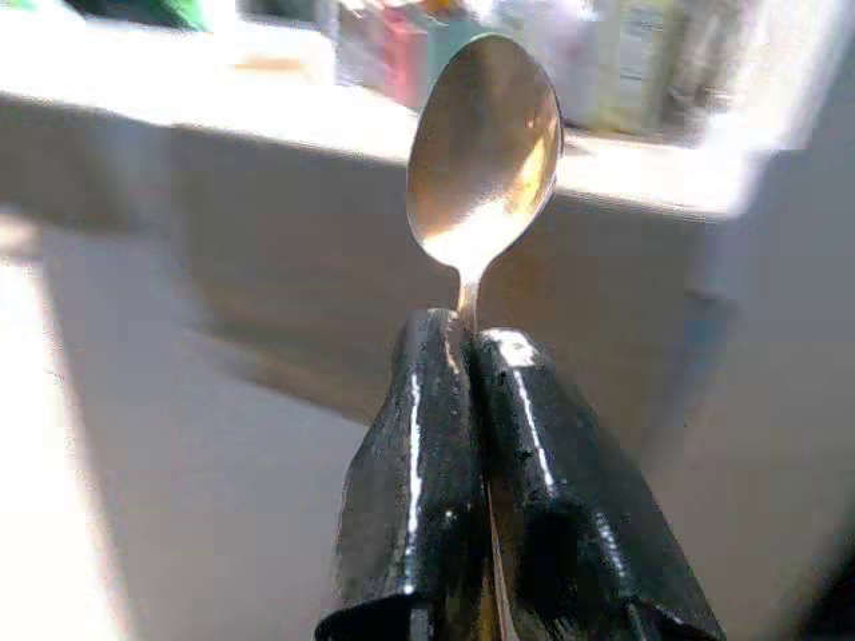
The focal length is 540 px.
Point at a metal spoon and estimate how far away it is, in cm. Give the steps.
Position in the image: (484, 147)
Edge pixels: (441, 262), (528, 52)
Size in the image = √((528 - 441)² + (262 - 52)²) = 227 px
Actual size ≈ 5.5 cm
Distance from the camera = focal length · actual size / size in the image = 540 · 5.5 / 227 = 13.1 cm
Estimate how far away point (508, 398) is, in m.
0.071
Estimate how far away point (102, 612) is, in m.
0.798
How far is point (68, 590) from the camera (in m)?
0.816
